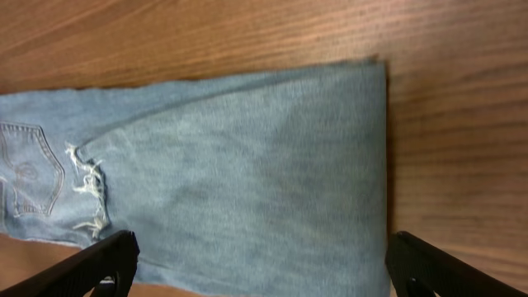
[INFO] sideways alignment to the stitched pocket (mm; count left as positive): +291
[INFO] the stitched pocket forward distance from tips along the approach axis (mm): 216
